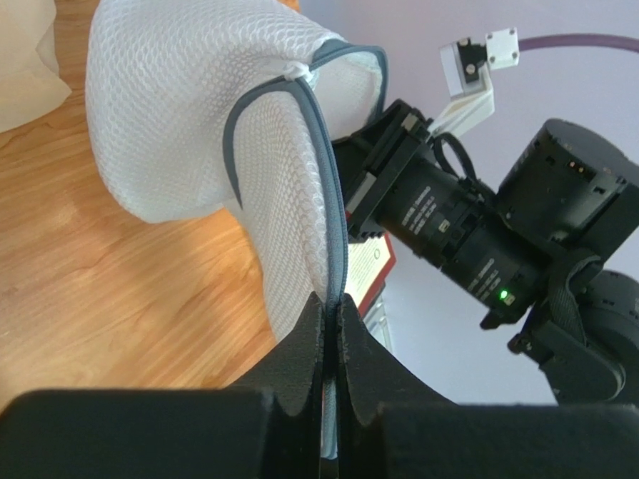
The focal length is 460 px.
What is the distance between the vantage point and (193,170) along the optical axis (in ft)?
0.780

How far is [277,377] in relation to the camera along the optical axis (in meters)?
0.079

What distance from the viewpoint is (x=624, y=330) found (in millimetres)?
248

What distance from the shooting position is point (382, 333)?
799 mm

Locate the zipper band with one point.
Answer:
[335,245]

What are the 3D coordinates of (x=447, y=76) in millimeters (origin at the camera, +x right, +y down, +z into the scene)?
(82, -105, 293)

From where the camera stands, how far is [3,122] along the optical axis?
0.208 m

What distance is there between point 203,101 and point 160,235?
0.255m

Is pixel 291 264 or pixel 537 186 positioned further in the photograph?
pixel 537 186

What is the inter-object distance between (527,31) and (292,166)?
0.457 metres

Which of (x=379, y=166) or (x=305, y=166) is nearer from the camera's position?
(x=305, y=166)

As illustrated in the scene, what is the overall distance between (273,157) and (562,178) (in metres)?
0.162

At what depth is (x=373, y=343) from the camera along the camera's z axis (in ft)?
0.321

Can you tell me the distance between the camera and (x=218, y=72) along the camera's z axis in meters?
0.190

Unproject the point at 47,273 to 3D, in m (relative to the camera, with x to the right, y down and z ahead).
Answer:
(-0.204, 0.026, 0.352)

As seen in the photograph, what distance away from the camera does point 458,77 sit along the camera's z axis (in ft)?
0.954

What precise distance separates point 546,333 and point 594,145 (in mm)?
106

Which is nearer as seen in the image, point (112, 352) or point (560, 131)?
point (560, 131)
